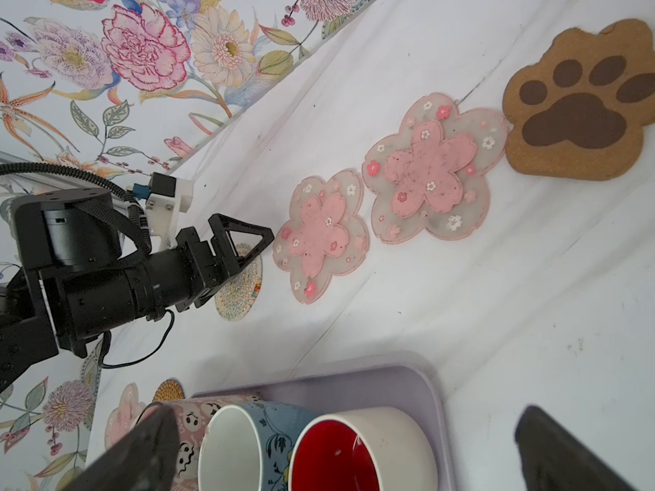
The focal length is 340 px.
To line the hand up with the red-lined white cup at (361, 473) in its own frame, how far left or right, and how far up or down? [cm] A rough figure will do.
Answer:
2 to the right, 22 down
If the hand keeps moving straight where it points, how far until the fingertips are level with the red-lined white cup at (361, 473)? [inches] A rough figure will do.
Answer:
4
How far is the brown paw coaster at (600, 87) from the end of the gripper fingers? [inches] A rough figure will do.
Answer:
12
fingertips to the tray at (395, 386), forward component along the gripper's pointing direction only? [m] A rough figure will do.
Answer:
0.15
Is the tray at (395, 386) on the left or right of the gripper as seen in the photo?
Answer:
right
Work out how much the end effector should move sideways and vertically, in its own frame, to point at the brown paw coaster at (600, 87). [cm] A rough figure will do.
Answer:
20 to the right, 6 up
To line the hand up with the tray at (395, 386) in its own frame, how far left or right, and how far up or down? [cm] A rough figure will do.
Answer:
5 to the right, 16 down
